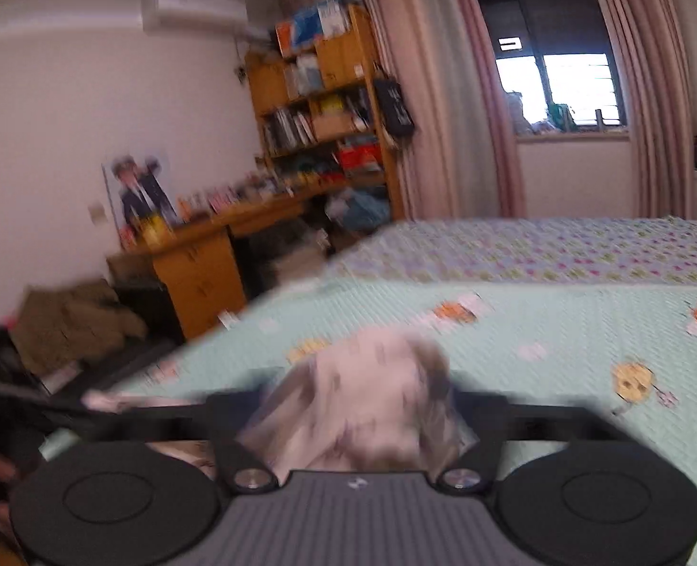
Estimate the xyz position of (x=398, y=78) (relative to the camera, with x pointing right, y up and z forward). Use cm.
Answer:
(34.7, 146.6, 223.7)

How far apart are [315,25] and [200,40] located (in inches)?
34.36

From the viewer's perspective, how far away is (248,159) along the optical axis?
255.6cm

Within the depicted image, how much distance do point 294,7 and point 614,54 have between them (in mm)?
2598

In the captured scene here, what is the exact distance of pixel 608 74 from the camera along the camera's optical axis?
2037 millimetres

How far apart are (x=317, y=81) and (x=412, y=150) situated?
0.852 meters

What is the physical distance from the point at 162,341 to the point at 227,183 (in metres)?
1.422

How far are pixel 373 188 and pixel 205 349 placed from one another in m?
1.861

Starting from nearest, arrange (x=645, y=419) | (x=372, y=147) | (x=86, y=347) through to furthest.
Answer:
1. (x=645, y=419)
2. (x=86, y=347)
3. (x=372, y=147)

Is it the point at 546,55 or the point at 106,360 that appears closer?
the point at 106,360

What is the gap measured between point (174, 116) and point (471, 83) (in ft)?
6.525

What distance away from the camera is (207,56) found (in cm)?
212.9

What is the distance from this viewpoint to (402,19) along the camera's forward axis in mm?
2061

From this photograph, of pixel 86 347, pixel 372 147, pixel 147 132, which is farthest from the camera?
pixel 372 147

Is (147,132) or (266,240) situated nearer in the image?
(147,132)

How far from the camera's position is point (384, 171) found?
7.494ft

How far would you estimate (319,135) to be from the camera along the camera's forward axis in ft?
7.807

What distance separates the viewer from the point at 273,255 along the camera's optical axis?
2368 millimetres

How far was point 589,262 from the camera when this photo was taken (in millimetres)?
887

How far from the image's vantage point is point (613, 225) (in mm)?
1166

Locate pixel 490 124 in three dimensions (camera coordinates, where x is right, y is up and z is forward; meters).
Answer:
(0.953, 1.081, 2.107)

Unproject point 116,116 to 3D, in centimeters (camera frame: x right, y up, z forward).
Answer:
(-138.3, 98.8, 161.5)

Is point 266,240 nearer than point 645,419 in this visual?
No
